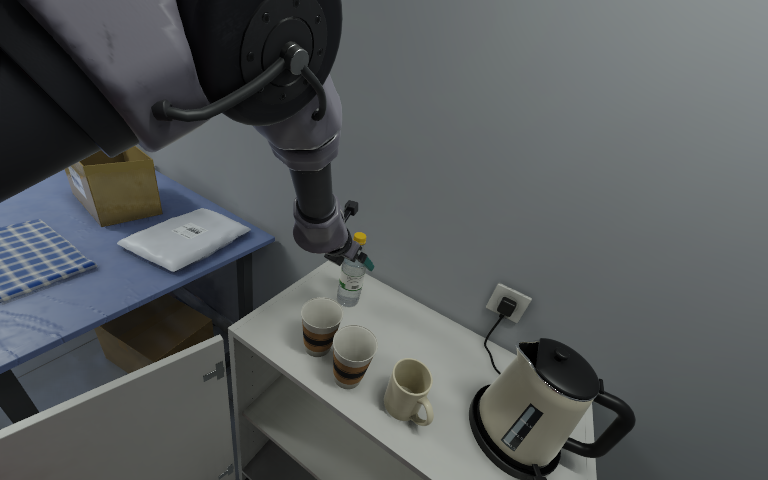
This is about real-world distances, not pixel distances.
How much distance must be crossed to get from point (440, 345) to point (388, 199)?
1.339ft

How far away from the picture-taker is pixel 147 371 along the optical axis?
0.592 metres

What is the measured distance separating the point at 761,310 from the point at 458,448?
1.955 ft

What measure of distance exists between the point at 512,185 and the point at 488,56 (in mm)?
262

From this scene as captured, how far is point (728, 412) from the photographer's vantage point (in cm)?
63.1

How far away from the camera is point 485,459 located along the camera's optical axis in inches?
23.01

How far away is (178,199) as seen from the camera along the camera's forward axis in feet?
3.907

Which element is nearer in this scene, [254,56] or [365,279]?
[254,56]

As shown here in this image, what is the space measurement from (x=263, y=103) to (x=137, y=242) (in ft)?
3.111

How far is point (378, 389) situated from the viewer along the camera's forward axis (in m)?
0.659

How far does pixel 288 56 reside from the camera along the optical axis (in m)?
0.180

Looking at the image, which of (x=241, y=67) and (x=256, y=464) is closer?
(x=241, y=67)

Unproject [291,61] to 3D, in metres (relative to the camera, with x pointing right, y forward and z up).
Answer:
(-0.054, 0.181, 0.105)

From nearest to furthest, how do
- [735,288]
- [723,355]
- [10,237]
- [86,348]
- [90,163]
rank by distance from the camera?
[735,288], [723,355], [10,237], [90,163], [86,348]

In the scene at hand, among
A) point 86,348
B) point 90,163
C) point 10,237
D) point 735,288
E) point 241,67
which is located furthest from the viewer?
point 86,348

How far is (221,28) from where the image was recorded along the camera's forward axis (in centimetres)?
14.9

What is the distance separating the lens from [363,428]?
1.921 feet

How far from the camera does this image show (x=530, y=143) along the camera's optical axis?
62.6 cm

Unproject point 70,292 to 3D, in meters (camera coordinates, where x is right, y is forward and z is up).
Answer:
(-0.758, 0.746, -0.127)

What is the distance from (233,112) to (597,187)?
0.652 m

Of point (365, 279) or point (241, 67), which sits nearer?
point (241, 67)

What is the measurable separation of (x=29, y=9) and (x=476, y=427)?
2.445 ft

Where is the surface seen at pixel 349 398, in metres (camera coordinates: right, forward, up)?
(-0.070, 0.629, -0.323)
